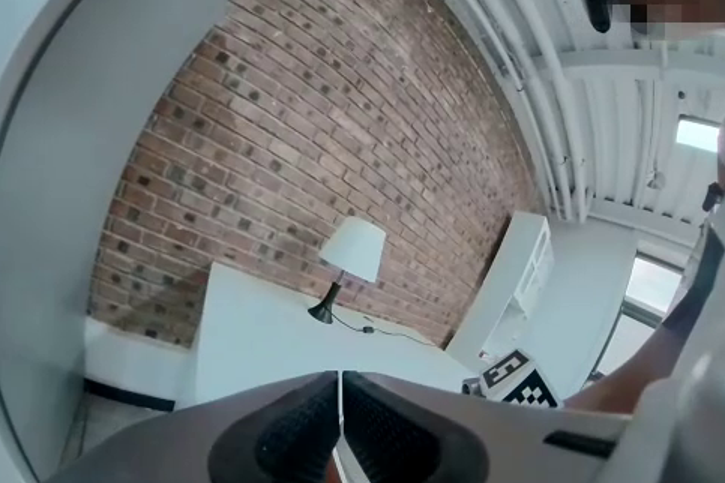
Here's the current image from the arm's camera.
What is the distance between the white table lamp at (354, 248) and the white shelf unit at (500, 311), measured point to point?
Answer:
The straight-line distance between the white table lamp at (354, 248) and the white shelf unit at (500, 311) is 56.4 inches.
